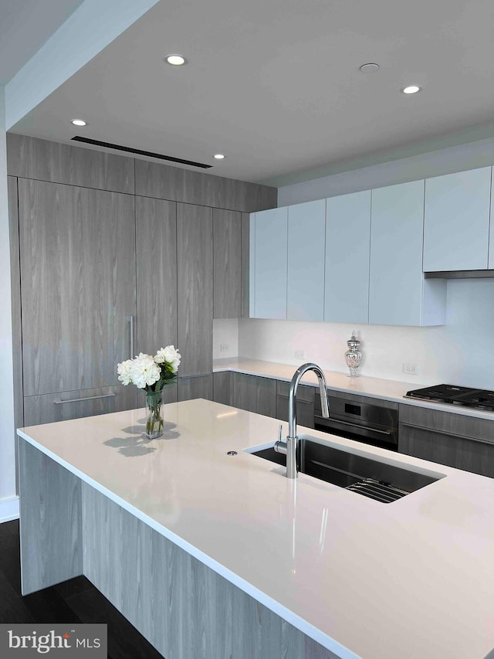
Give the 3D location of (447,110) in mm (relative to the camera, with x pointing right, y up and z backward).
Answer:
(1139, 1247, -2873)

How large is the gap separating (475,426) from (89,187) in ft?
9.91

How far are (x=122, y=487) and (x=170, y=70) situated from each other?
72.4 inches

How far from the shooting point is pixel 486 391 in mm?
3324

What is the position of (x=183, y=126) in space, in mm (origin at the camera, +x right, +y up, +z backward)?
(-395, 1258, -3131)

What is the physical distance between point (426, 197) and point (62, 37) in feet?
7.47

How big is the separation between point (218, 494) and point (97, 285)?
248 cm

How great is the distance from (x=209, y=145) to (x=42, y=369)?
6.39 feet

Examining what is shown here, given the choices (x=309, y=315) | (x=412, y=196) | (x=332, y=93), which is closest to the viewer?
(x=332, y=93)

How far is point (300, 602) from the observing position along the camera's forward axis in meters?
1.06

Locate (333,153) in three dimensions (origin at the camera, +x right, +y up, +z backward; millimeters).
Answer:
(647, 1324, -3801)

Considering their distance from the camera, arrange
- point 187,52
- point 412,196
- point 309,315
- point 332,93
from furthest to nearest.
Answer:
point 309,315
point 412,196
point 332,93
point 187,52

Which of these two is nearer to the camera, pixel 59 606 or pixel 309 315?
pixel 59 606

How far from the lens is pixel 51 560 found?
2604 mm

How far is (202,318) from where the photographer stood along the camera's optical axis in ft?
14.5

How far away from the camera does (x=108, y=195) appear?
12.4 feet

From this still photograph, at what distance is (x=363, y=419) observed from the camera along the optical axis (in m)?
3.46

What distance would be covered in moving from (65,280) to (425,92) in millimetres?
2565

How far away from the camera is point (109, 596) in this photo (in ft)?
7.95

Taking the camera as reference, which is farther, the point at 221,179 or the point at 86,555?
the point at 221,179

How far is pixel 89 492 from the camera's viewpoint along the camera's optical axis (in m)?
2.55

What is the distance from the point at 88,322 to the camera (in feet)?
12.1

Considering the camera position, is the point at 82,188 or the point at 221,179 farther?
the point at 221,179
